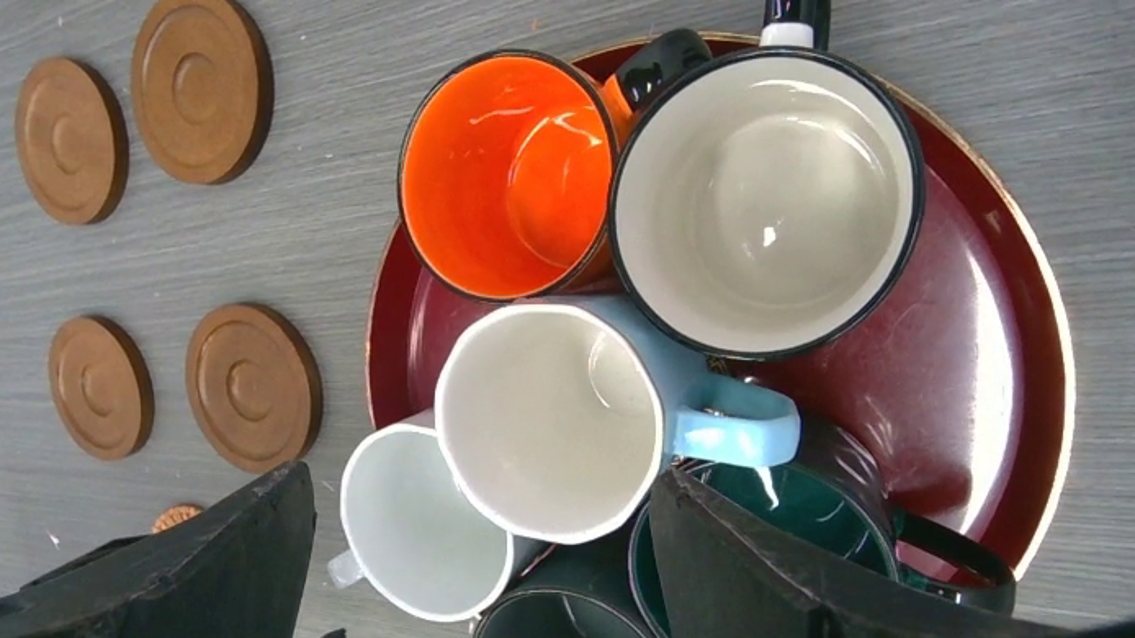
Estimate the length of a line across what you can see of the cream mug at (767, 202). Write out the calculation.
Real span: about 8.7 cm
Edge pixels: (681, 77), (853, 326)
Span in the image = sqrt((853 - 681)^2 + (326 - 77)^2) = 303 px
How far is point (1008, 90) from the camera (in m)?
0.248
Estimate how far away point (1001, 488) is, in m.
0.270
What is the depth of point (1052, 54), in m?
0.241
